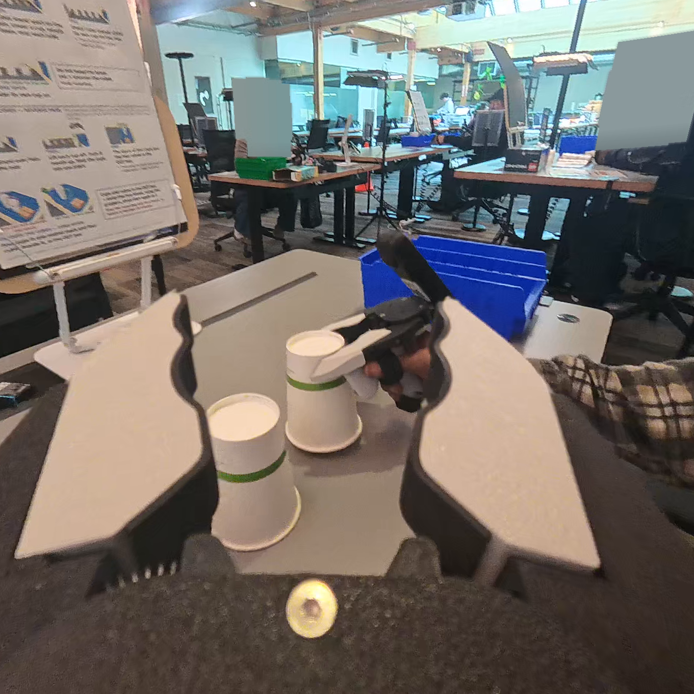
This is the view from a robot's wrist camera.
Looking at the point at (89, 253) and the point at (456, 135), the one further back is the point at (456, 135).
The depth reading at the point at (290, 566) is 34.6 cm.
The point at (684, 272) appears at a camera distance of 195.0 cm.
